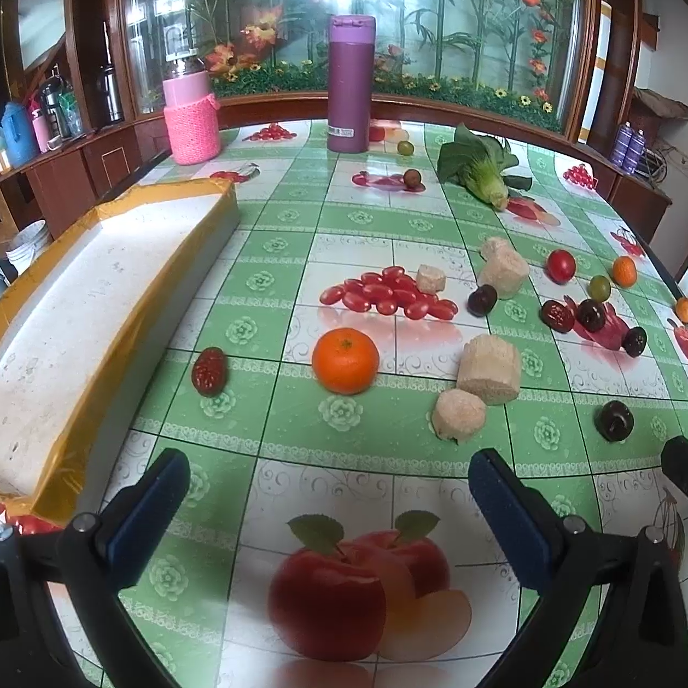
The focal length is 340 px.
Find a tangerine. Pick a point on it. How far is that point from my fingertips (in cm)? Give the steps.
Where the fingertips would meet: pixel (327, 441), depth ≈ 13.1 cm
Tangerine: pixel (345, 360), depth ≈ 16.6 cm
Ahead = object depth − fingertip depth = 16.6 − 13.1 = 3.5 cm
Right of the fingertips ≈ 0.9 cm
Down from the fingertips ≈ -3.1 cm
Total distance = √(ahead² + right² + down²) = √(3.5² + 0.9² + (-3.1)²) = 4.8 cm
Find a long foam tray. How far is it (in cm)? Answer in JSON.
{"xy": [76, 327], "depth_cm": 21.2}
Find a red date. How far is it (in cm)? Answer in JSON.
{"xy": [209, 369], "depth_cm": 17.5}
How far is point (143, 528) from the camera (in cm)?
7.1
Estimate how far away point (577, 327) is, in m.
0.219
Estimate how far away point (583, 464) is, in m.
0.150
